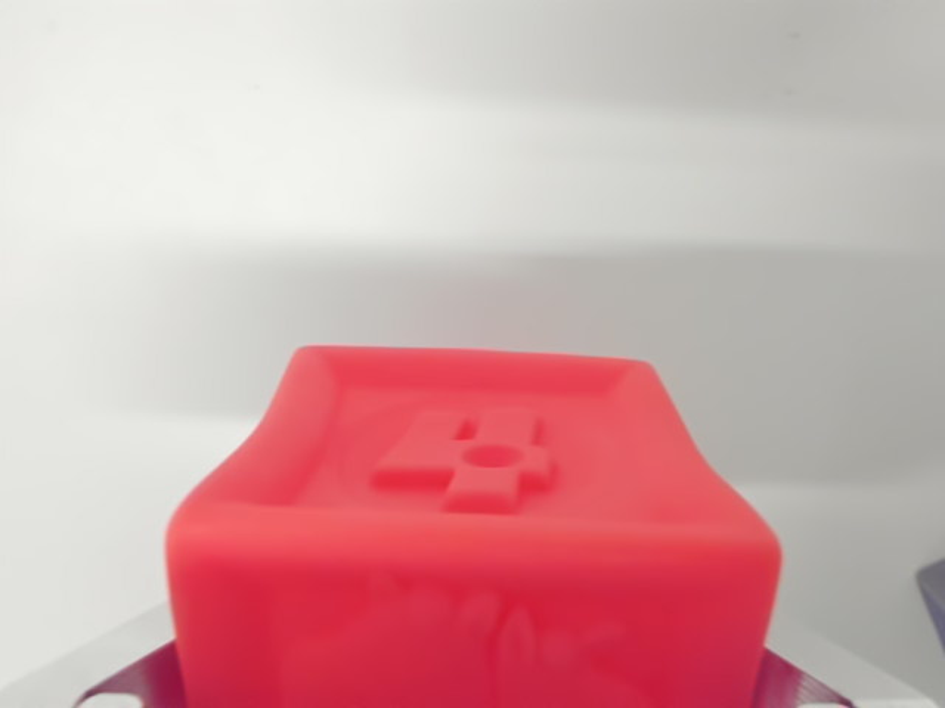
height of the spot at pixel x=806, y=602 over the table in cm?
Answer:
Roughly 0.0 cm.
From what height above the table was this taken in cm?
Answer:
Roughly 17.1 cm.
